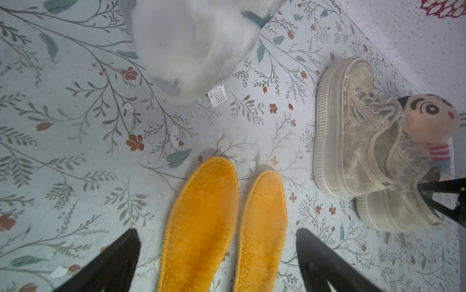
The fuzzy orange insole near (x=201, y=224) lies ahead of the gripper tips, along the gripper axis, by 6.0cm.
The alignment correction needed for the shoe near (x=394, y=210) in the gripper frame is 29.3cm right and 13.0cm down.
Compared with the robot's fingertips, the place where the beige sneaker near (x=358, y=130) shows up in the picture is higher.
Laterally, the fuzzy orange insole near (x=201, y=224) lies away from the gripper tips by 2.2cm left.
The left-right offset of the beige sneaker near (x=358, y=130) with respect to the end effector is 20.7cm right.
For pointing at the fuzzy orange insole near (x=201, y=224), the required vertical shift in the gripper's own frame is down.
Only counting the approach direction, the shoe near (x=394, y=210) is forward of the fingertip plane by 13.6cm.
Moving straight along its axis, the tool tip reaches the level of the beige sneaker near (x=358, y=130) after 16.5cm.
